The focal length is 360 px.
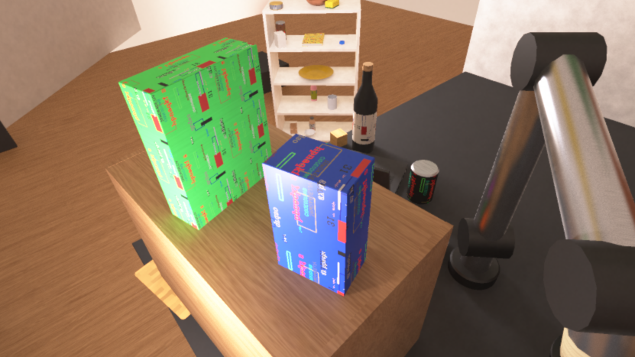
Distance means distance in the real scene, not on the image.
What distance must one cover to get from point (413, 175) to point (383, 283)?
0.58 metres

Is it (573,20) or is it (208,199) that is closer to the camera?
(208,199)

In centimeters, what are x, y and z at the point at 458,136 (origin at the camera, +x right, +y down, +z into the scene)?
(50.6, -15.0, 128.5)

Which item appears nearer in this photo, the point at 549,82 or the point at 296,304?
the point at 296,304

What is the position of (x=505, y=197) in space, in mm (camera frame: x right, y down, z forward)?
(346, 35, 662)

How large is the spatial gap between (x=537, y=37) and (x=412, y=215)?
0.990ft

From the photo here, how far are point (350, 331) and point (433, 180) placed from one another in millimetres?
654

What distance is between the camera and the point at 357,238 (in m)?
0.41

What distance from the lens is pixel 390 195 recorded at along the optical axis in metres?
0.57

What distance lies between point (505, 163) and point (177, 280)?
63.1 cm

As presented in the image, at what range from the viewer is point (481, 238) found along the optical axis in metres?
0.74

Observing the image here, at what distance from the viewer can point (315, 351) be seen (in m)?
0.39

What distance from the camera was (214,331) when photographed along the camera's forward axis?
0.64 metres

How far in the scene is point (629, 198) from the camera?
0.36 m

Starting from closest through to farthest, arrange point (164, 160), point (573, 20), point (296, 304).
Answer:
point (296, 304), point (164, 160), point (573, 20)

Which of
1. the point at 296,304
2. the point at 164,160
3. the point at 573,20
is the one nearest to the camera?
the point at 296,304

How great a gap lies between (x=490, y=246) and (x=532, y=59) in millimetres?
389

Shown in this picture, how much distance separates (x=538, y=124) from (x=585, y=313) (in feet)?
1.12

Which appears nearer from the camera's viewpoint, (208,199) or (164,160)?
(164,160)

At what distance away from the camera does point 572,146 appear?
40.6cm

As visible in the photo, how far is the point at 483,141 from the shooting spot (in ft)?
4.12

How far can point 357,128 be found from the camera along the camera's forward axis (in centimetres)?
116.7

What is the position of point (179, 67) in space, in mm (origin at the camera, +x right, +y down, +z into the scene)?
(-168, -135, 437)
